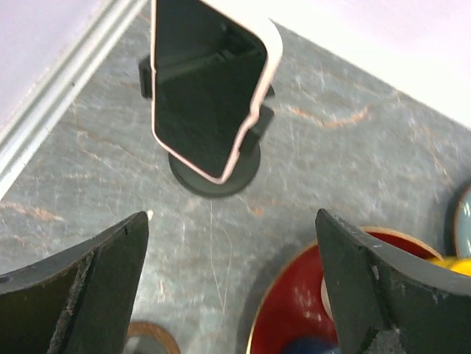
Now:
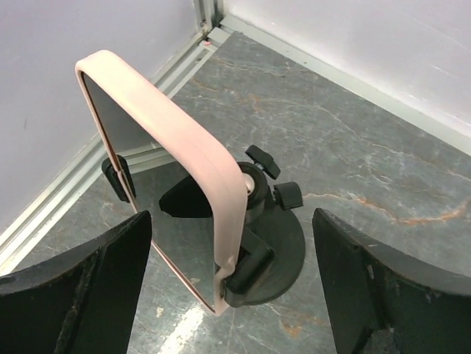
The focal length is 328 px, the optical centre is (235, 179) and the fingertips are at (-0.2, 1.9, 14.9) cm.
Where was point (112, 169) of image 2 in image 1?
[149, 67]
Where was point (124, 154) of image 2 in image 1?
[161, 61]
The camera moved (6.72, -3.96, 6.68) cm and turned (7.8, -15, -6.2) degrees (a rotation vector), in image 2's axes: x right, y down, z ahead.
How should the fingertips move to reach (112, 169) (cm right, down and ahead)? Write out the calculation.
In image 1: (149, 67)
Lens distortion: small
With the camera's turn undone = (149, 67) rotated by (-7.8, 15, 6.2) degrees = (248, 114)
Parallax in x = 248 - 112 = 136 px
Pixels from centre = 248 - 235 = 13 px
Depth = (focal length * move right - pixels from centre * move ahead) / parallax = (328 * 6.72 - 13 * 6.68) / 136 = (2204.16 - 86.84) / 136 = 2117.32 / 136 = 15.6 cm
Right of the camera = (x - centre x) * depth / focal length = (112 - 235) * 15.6 / 328 = -5.8 cm
Down from the camera = (y - centre y) * depth / focal length = (169 - 179) * 15.6 / 328 = -0.5 cm
Offset = (right, down, depth) - fingertips = (-5.8, -0.5, 15.6) - (-0.2, 1.9, 14.9) = (-5.6, -2.4, 0.7) cm
Would closing now pinch that exact spot? no
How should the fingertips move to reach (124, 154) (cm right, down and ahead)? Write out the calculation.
In image 1: (161, 61)
Lens distortion: small
With the camera's turn undone = (161, 61) rotated by (-7.8, 15, 6.2) degrees = (259, 109)
Parallax in x = 259 - 124 = 135 px
Pixels from centre = 259 - 235 = 24 px
Depth = (focal length * move right - pixels from centre * move ahead) / parallax = (328 * 6.72 - 24 * 6.68) / 135 = (2204.16 - 160.32) / 135 = 2043.84 / 135 = 15.1 cm
Right of the camera = (x - centre x) * depth / focal length = (124 - 235) * 15.1 / 328 = -5.1 cm
Down from the camera = (y - centre y) * depth / focal length = (154 - 179) * 15.1 / 328 = -1.2 cm
Offset = (right, down, depth) - fingertips = (-5.1, -1.2, 15.1) - (-0.2, 1.9, 14.9) = (-4.9, -3.1, 0.2) cm
Would closing now pinch that exact spot? no
